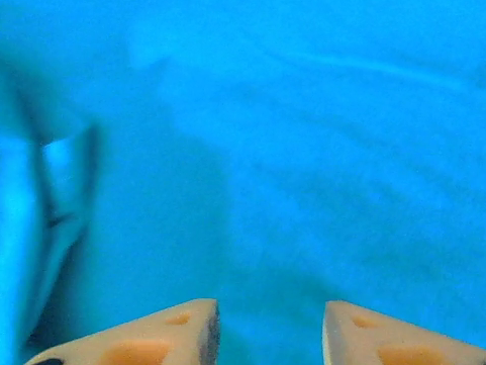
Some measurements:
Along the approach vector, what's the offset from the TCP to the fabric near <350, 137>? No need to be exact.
About 2 in
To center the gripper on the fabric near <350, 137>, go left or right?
Right
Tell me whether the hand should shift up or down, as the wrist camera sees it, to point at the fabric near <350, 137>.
Up
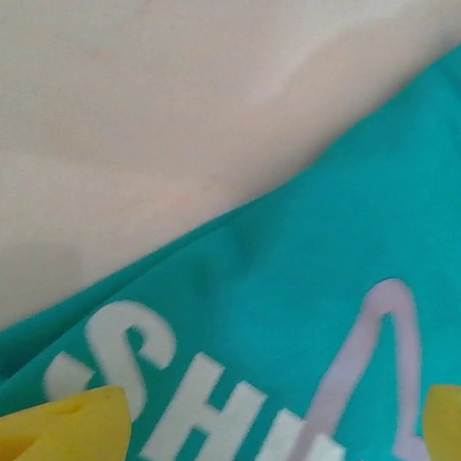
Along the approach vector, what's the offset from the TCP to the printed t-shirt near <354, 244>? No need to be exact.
About 3 in
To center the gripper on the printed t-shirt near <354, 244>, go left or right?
Right
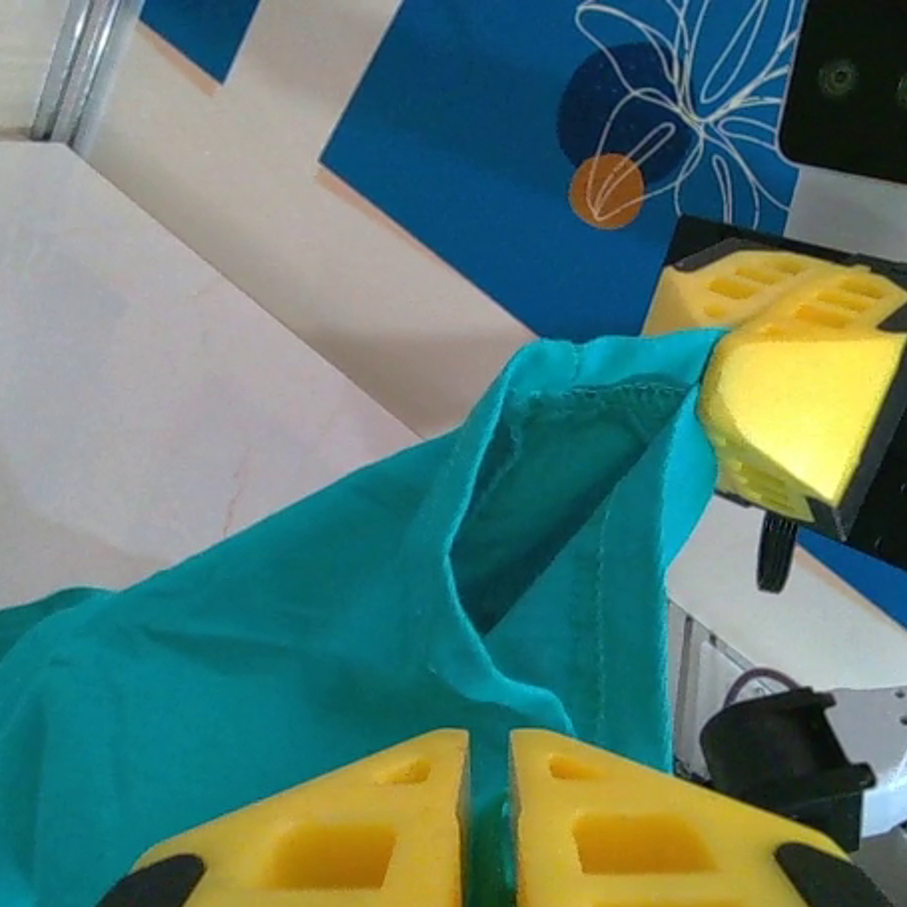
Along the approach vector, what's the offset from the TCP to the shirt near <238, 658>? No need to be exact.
About 2 in
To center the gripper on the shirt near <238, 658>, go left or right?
Left
